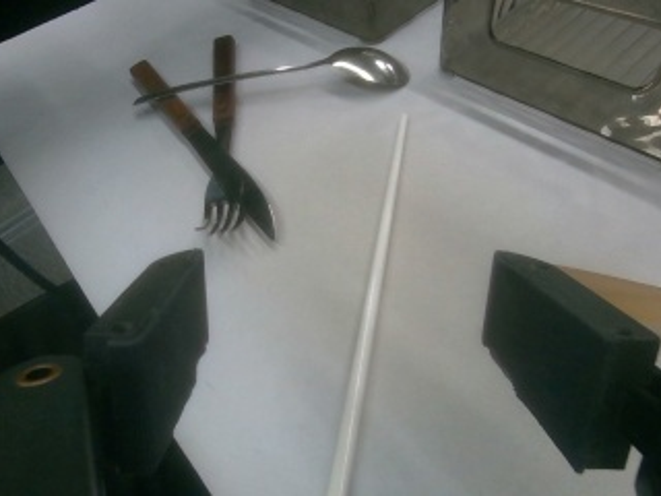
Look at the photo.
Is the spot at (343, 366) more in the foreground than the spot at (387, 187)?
yes

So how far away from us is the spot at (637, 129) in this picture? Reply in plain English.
The depth of the spot at (637, 129) is 21.9 cm.

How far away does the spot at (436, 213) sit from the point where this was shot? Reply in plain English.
Measured from the camera, the spot at (436, 213) is 22.2 cm away.

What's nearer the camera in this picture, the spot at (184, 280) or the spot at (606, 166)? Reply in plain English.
Of the spot at (184, 280) and the spot at (606, 166), the camera is closer to the spot at (184, 280).

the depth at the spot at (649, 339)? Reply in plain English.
From the lens, the spot at (649, 339) is about 6.8 cm away.

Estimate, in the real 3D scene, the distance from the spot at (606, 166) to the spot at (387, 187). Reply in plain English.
The distance from the spot at (606, 166) to the spot at (387, 187) is 10.7 cm.

